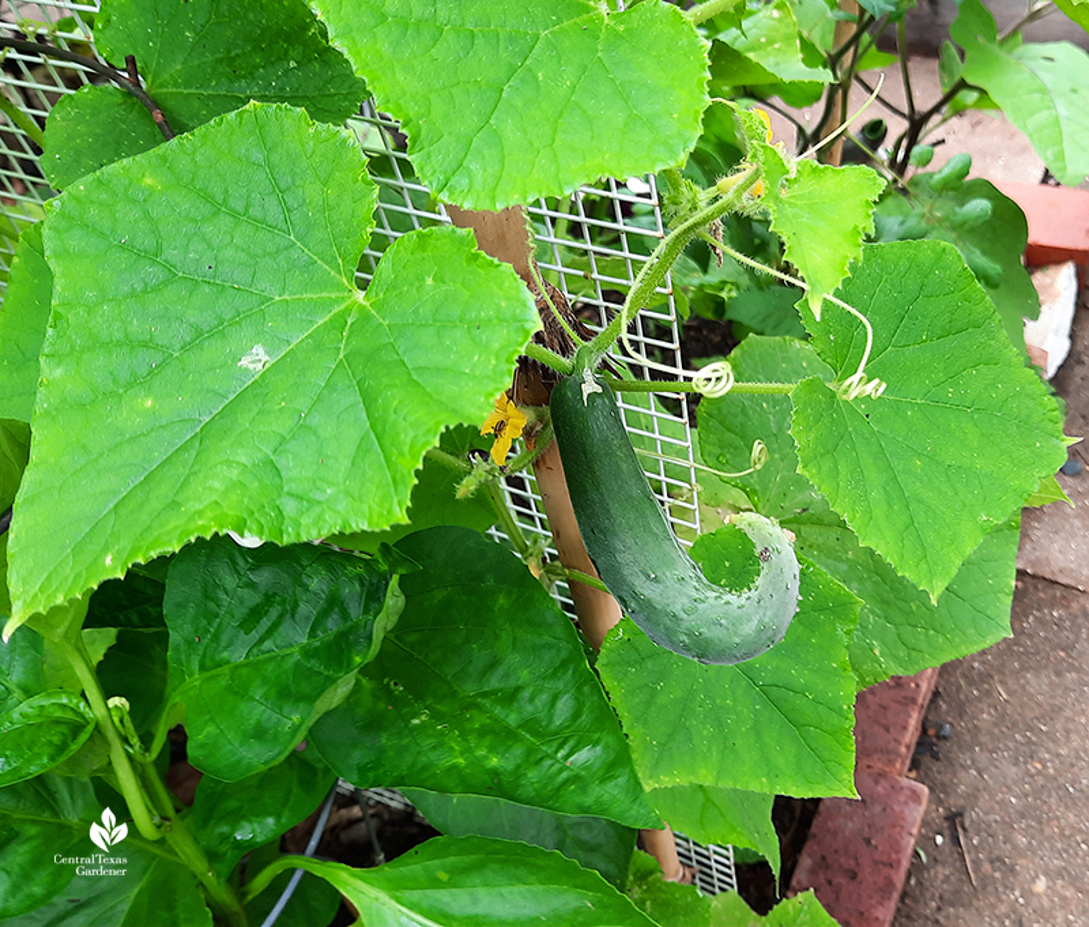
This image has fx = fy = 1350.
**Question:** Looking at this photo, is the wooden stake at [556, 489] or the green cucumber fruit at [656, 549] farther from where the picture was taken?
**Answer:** The wooden stake.

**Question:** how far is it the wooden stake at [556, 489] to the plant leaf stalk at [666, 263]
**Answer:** Approximately 17.5 centimetres.

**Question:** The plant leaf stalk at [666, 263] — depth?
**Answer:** Approximately 65.1 centimetres.

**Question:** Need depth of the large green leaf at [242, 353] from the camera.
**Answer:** Approximately 59.1 centimetres.

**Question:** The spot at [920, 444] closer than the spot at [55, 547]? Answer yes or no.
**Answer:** No.

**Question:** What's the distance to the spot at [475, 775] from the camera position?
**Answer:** Approximately 72.9 centimetres.

